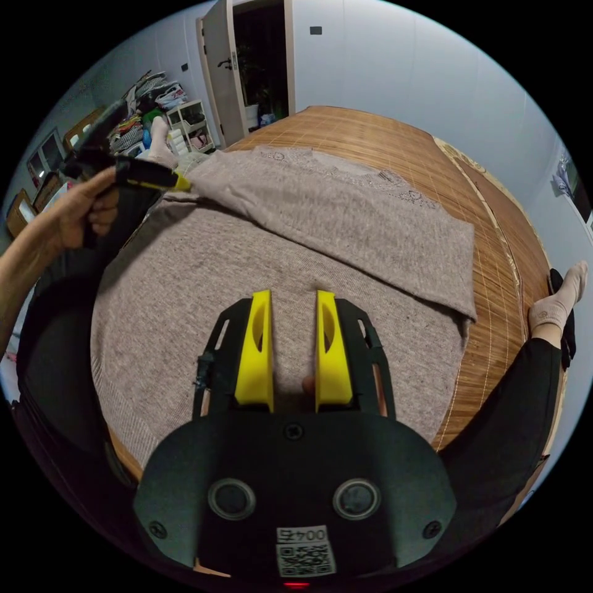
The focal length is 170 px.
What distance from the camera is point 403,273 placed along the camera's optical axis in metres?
0.173

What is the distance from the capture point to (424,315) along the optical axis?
154 mm

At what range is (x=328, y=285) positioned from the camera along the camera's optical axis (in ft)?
0.554

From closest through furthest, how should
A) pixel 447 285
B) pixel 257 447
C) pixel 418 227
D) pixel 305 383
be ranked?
1. pixel 257 447
2. pixel 305 383
3. pixel 447 285
4. pixel 418 227

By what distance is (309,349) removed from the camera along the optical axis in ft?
0.483

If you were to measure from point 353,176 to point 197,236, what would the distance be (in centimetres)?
27.3

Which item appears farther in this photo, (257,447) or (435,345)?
(435,345)

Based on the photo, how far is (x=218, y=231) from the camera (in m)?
0.204

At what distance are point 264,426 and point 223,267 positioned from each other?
171 mm

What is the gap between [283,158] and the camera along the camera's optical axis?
0.277 m

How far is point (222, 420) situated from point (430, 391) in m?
0.184

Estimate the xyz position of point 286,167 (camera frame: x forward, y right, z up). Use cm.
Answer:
(25.6, -1.4, 23.8)

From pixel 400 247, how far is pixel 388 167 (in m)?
0.257

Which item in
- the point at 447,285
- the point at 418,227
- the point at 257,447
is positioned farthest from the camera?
the point at 418,227

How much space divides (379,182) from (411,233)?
12.9 centimetres

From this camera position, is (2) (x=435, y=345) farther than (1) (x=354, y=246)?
No

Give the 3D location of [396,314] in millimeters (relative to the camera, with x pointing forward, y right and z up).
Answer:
(156, 103, -14)

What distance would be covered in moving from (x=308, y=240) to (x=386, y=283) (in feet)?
0.326

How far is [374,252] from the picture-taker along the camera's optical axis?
185mm

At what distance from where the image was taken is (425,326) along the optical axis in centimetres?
15.0

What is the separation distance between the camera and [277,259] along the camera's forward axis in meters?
0.183

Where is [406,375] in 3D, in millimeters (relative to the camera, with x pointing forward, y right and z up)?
(133, 106, -70)

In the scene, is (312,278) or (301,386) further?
(312,278)
